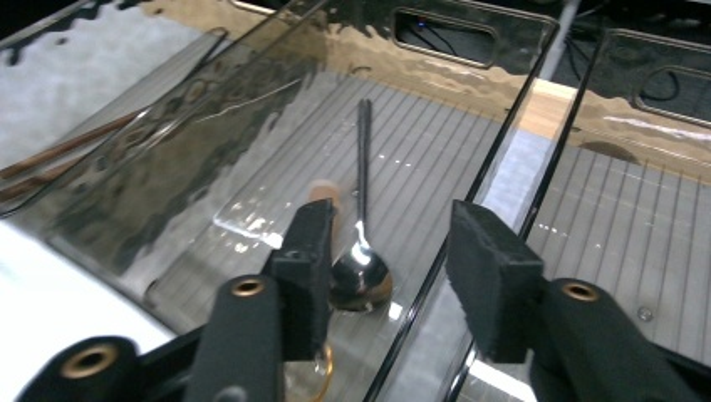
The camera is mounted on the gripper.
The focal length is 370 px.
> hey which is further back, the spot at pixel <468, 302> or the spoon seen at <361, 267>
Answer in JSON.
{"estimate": "spoon seen at <361, 267>"}
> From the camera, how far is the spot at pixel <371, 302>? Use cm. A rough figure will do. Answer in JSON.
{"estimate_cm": 20}
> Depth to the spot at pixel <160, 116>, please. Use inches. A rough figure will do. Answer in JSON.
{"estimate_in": 8}
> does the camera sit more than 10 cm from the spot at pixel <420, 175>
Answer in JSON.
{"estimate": true}
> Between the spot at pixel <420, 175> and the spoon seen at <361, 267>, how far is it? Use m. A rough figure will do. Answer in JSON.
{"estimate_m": 0.08}
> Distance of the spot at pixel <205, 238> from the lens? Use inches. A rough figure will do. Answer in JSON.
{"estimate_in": 9}
